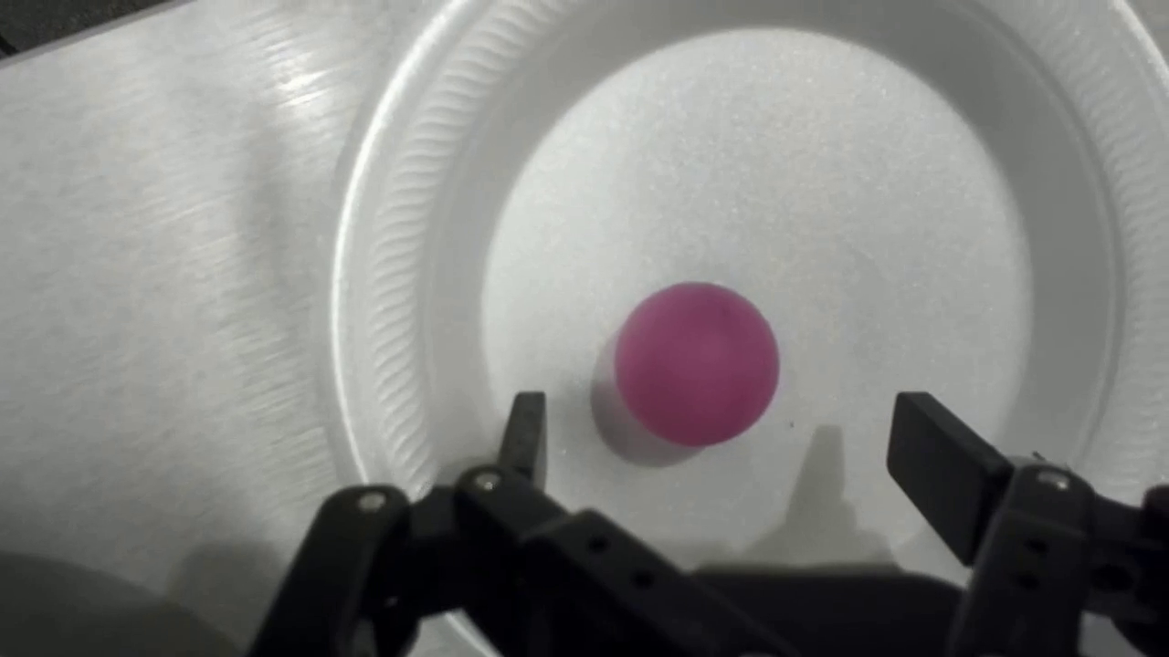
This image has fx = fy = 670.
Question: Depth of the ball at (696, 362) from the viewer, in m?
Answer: 0.148

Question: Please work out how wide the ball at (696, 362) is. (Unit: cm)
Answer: 3.8

